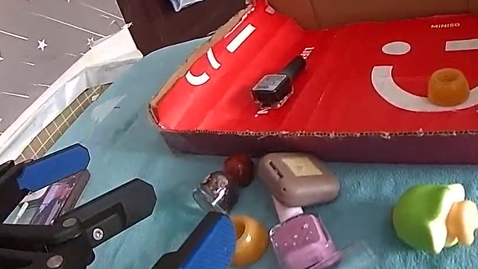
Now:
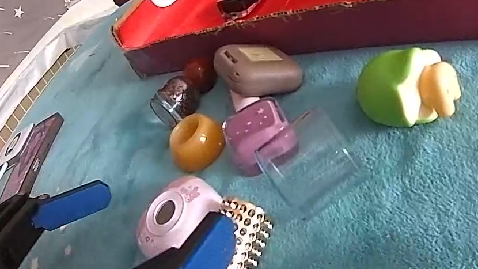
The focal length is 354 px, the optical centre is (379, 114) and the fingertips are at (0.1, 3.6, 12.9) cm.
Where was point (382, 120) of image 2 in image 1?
[412, 244]
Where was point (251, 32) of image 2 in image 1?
[293, 144]
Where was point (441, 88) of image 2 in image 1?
[464, 223]
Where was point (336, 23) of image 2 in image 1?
[372, 146]
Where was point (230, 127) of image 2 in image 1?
[277, 235]
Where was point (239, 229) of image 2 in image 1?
out of view
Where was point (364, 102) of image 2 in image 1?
[398, 228]
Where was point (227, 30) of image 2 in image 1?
[271, 138]
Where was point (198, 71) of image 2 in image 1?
[238, 168]
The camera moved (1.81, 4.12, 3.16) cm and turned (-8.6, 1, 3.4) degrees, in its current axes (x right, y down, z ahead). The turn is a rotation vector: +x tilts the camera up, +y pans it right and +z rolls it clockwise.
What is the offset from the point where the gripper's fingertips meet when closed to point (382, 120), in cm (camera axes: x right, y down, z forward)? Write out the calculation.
Same point in image 1: (412, 244)
Lens distortion: too large to triangulate
Depth: about 17.0 cm
Right of the camera = (x - centre x) * depth / focal length = (382 - 379) * 17.0 / 354 = 0.1 cm
Down from the camera = (y - centre y) * depth / focal length = (120 - 114) * 17.0 / 354 = 0.3 cm
Offset = (right, down, depth) - fingertips = (0.1, 0.3, 17.0) - (0.1, 3.6, 12.9) = (0.0, -3.3, 4.1) cm
If I closed now, would that point be between the fingertips? no
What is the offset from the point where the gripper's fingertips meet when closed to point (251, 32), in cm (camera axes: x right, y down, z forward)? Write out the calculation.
Same point in image 1: (293, 144)
Lens distortion: too large to triangulate
Depth: about 21.9 cm
Right of the camera: about -8.5 cm
Down from the camera: about -5.4 cm
Offset = (right, down, depth) - fingertips = (-8.5, -5.4, 21.9) - (0.1, 3.6, 12.9) = (-8.6, -9.0, 9.0) cm
If I closed now, would that point be between the fingertips? no
